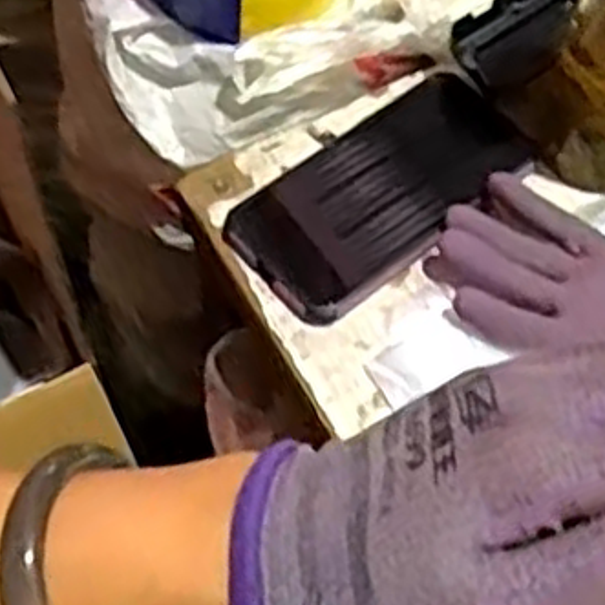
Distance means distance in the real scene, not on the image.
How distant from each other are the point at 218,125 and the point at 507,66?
0.173 meters

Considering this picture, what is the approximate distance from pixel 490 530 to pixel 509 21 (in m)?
0.413

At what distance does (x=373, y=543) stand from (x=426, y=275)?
0.303 meters

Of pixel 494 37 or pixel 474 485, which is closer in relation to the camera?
pixel 474 485

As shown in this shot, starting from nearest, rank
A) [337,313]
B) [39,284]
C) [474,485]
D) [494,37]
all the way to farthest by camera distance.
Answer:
[474,485] → [337,313] → [494,37] → [39,284]

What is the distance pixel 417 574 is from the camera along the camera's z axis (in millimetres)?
275

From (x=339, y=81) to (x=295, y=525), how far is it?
384 millimetres

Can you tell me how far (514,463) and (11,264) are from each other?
2.141ft

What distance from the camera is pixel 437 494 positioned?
278 mm

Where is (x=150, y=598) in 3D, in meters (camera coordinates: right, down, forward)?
(-0.040, 0.079, 0.309)

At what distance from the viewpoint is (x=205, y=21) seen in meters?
0.639

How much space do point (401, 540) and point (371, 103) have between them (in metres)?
0.382

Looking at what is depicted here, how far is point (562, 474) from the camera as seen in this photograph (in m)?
0.270

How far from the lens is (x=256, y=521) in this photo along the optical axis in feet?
1.010

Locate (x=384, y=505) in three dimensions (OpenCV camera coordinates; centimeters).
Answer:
(2.2, 5.2, 28.7)

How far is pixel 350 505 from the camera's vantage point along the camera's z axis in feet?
0.964

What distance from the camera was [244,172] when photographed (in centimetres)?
59.9

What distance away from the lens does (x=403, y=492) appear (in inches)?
11.26

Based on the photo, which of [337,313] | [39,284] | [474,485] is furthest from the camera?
[39,284]

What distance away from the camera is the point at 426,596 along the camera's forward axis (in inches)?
10.80

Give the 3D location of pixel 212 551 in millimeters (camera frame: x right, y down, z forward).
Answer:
(-24, 67, 309)
